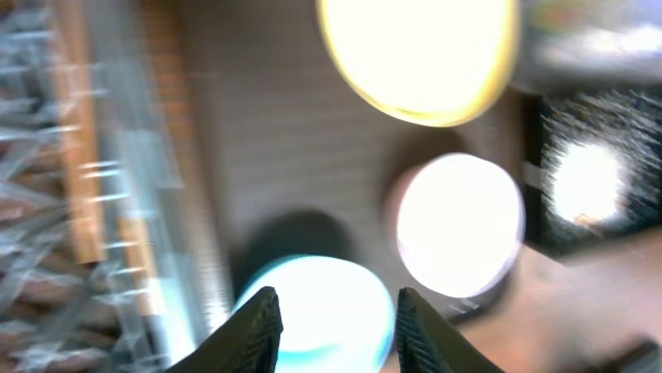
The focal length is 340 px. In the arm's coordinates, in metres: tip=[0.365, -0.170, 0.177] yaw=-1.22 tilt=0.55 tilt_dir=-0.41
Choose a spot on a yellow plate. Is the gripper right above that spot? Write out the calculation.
Yellow plate: pixel (424, 52)
Where the gripper would land: (241, 213)
Offset right in the picture ≈ 0.162 m
Offset up in the picture ≈ 0.142 m
Picture right, in the arm's axes = (cos(yaw), sin(yaw)) = (cos(-1.22), sin(-1.22)) = (0.344, -0.939)
Picture up, in the arm's axes = (-sin(yaw), cos(yaw)) = (0.939, 0.344)
Move = offset right * picture right + offset up * picture up = 0.162 * (0.344, -0.939) + 0.142 * (0.939, 0.344) = (0.189, -0.103) m
Target = tip + move = (0.365, -0.170) + (0.189, -0.103) = (0.554, -0.273) m
Length of the move = sqrt(0.189^2 + (-0.103)^2) = 0.215 m
Lined up (within 0.02 m)? 0.215 >= 0.02, so no
